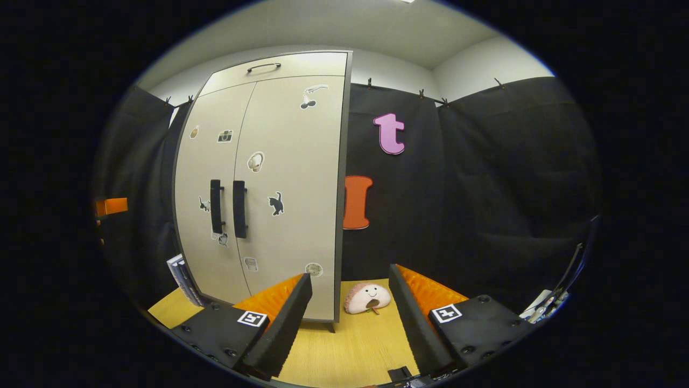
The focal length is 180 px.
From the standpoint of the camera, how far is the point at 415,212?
1.00 m

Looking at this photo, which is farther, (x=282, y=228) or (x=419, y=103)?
(x=419, y=103)

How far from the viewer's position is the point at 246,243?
1.316 feet

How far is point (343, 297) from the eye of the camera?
0.79m

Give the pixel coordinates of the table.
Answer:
(345, 350)

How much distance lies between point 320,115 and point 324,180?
0.19 metres

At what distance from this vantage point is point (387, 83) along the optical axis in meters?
1.00

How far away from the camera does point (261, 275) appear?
0.41m

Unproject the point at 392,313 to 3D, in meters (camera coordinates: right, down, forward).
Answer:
(0.238, 0.660, 0.661)

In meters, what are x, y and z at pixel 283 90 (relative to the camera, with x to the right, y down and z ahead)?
(-0.175, -0.350, 0.377)

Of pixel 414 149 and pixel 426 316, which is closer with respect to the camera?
pixel 426 316

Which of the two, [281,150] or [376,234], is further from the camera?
[376,234]

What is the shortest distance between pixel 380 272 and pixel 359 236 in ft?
1.08

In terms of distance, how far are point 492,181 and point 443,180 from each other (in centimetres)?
36.9

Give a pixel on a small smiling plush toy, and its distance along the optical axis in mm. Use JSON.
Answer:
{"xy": [368, 298], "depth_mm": 675}

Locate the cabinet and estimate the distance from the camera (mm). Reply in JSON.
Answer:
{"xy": [279, 178], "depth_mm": 395}

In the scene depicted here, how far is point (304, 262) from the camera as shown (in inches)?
16.42

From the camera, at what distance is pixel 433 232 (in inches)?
40.06

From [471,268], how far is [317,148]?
3.451 ft

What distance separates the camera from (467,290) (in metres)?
0.70
